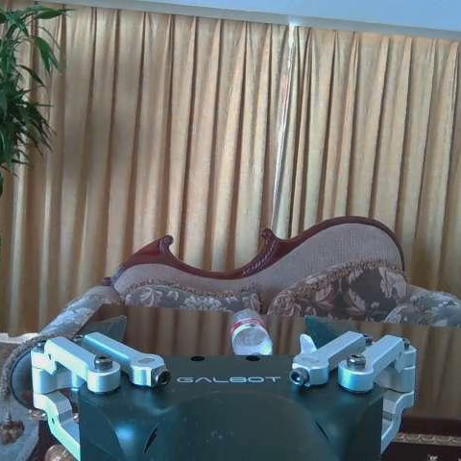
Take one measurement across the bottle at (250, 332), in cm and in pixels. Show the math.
Actual span ≈ 6.2 cm
Opposite edges: (231, 332), (267, 332)
Span in the image = 267 - 231 = 36 px
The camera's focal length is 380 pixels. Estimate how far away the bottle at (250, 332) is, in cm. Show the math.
Depth = focal length · actual span / span in the image = 380 · 6.2 / 36 = 65.4 cm
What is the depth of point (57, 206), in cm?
259.6
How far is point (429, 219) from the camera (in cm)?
272.0
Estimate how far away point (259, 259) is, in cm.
214.4
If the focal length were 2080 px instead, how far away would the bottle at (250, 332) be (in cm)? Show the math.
Depth = focal length · actual span / span in the image = 2080 · 6.2 / 36 = 358.2 cm
